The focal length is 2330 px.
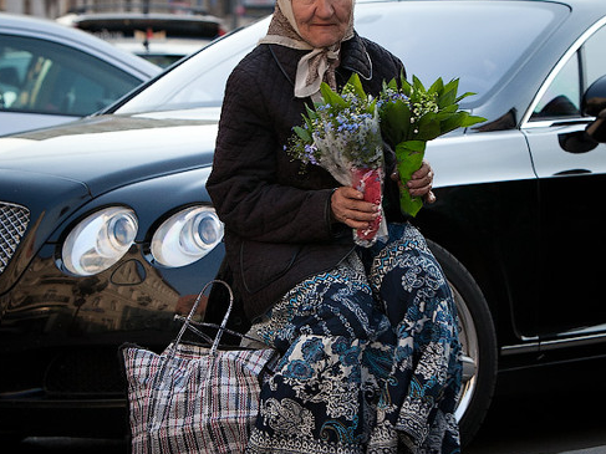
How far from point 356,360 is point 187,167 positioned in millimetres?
1488

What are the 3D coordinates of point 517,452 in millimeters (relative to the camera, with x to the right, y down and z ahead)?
(746, 786, 8129)

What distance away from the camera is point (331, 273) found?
19.2ft

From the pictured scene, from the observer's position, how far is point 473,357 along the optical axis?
7228 millimetres

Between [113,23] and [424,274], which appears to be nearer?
[424,274]

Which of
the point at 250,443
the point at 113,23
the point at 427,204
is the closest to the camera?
the point at 250,443

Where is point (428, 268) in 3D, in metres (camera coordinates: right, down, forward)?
(0.32, 0.10, 5.91)

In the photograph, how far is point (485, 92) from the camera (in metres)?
7.90

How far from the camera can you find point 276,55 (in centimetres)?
602

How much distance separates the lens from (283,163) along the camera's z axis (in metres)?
5.98

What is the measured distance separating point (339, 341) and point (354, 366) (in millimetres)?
71

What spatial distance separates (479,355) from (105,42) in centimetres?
587

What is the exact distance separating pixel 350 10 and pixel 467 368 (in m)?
1.54

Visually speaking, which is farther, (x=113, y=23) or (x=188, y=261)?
(x=113, y=23)

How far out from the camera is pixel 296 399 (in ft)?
18.6

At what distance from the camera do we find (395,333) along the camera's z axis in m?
5.85

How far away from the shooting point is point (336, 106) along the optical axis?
5629 mm

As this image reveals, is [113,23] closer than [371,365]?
No

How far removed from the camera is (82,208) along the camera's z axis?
22.6ft

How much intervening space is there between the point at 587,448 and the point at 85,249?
2002 mm

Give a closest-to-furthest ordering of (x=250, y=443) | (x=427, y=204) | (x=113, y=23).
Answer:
1. (x=250, y=443)
2. (x=427, y=204)
3. (x=113, y=23)

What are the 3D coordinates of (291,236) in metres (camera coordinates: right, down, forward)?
(-0.03, 0.02, 5.84)

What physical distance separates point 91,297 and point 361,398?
49.0 inches
